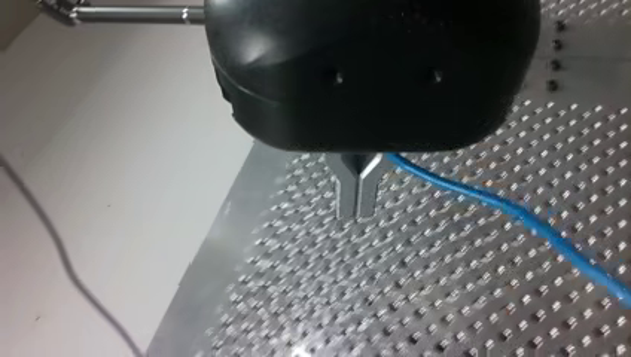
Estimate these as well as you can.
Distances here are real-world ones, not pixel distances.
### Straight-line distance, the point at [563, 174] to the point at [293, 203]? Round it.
24 centimetres

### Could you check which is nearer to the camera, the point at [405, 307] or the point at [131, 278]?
Pretty sure it's the point at [405, 307].

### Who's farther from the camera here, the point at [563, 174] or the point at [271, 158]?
The point at [271, 158] is more distant.

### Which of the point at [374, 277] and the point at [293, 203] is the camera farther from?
Looks like the point at [293, 203].

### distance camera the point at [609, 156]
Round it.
Looks like 38 centimetres.

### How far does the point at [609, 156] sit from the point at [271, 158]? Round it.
They're about 31 centimetres apart.

